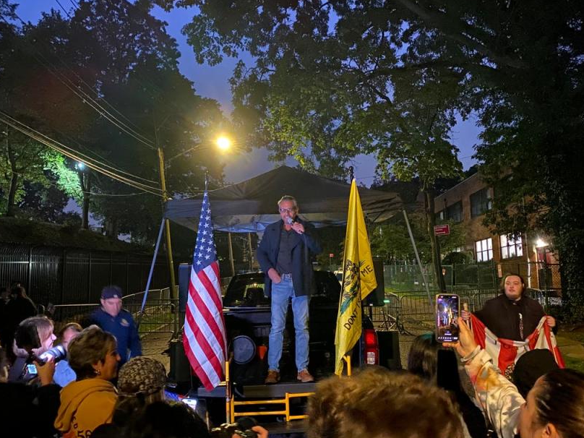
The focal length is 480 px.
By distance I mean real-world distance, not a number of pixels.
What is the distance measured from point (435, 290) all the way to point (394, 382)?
18.8 meters

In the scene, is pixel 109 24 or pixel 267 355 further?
pixel 109 24

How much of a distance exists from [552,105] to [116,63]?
3293cm

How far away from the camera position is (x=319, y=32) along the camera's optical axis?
1764 cm

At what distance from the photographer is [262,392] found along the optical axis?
4.89m

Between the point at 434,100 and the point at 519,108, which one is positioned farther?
the point at 434,100

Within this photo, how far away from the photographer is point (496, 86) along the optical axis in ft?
43.2

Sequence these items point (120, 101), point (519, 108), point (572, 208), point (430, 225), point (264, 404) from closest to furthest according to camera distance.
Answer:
point (264, 404) < point (519, 108) < point (572, 208) < point (430, 225) < point (120, 101)

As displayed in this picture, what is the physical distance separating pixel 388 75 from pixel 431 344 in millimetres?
16195

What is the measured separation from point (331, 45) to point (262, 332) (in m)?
13.8

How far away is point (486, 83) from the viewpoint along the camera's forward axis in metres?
13.3

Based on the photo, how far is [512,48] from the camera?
1275 cm

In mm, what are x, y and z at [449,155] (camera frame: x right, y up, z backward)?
(5618, 2256, -16914)

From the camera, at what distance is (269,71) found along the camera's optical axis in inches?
768

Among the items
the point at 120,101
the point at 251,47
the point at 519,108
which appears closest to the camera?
the point at 519,108

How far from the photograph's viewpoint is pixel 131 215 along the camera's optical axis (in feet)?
120

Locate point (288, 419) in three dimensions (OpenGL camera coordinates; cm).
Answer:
(-3, -199, -474)

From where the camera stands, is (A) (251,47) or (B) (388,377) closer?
(B) (388,377)

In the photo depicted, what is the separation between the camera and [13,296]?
9711 millimetres

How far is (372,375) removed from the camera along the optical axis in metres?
1.43

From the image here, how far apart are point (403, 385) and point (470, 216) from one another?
39230mm

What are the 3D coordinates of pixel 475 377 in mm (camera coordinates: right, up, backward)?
(1081, -932, -2779)

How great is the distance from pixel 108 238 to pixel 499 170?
66.9 feet
